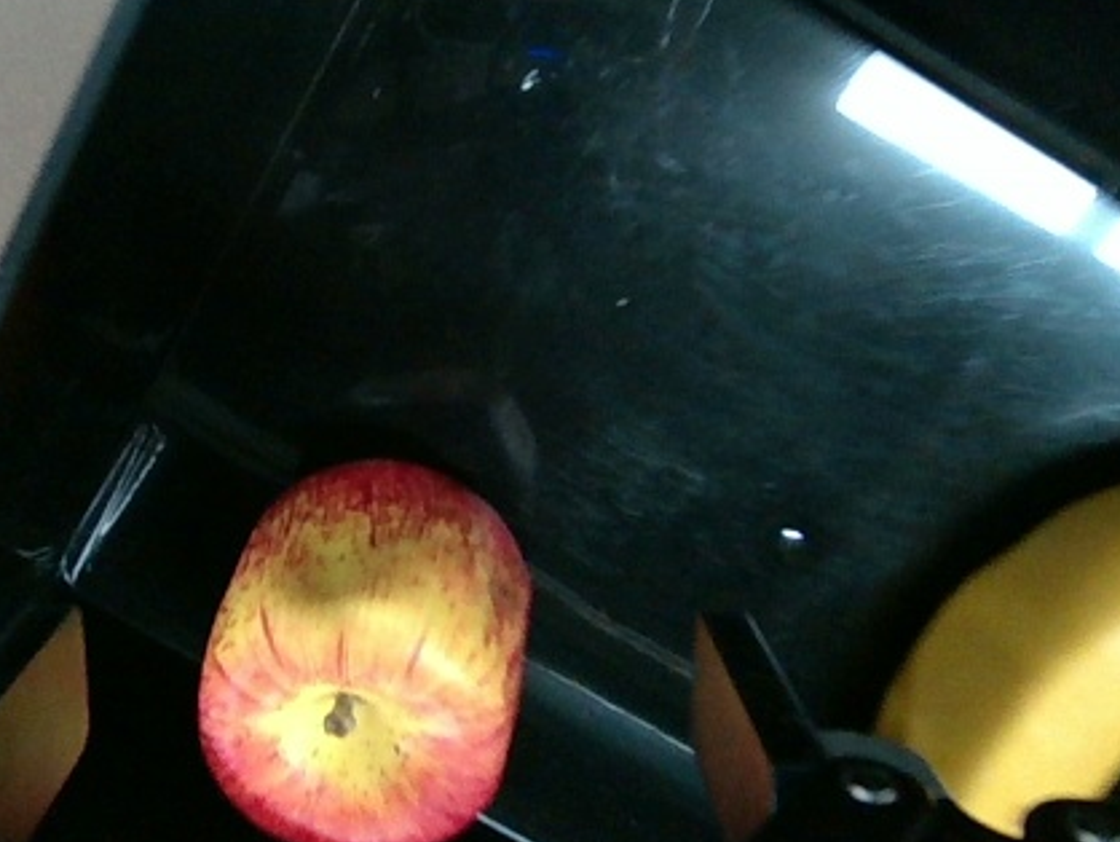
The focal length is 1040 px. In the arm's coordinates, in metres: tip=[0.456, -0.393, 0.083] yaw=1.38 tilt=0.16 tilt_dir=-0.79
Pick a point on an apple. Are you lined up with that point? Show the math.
Apple: pixel (365, 658)
Where the gripper would land: (419, 547)
Error right in the picture ≈ -0.009 m
Error up in the picture ≈ -0.015 m
Picture right, in the arm's axes = (cos(yaw), sin(yaw)) = (cos(1.38), sin(1.38)) = (0.190, 0.982)
Picture up, in the arm's axes = (-sin(yaw), cos(yaw)) = (-0.982, 0.190)
Move = error right × picture right + error up × picture up = -0.009 × (0.190, 0.982) + (-0.015) × (-0.982, 0.190) = (0.013, -0.012) m
New position = tip + move = (0.456, -0.393) + (0.013, -0.012) = (0.469, -0.405) m
Length of the move = √(0.013² + (-0.012)²) = 0.018 m
Lined up (within 0.02 m)? 0.018 < 0.02, so yes
